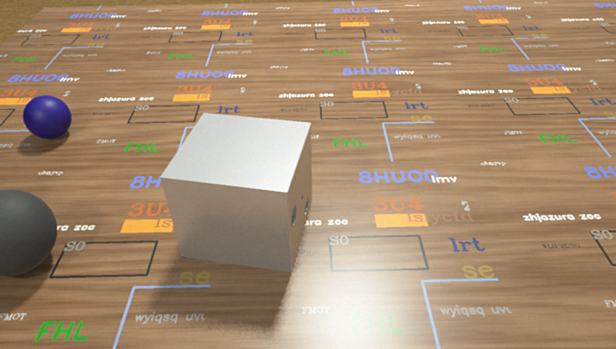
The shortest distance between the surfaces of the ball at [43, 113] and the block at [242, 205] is 0.164 m.
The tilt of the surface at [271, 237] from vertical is 0°.
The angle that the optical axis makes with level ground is 39°.
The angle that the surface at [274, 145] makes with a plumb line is 90°.
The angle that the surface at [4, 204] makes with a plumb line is 69°.
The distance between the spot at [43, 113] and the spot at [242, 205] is 0.246 m.
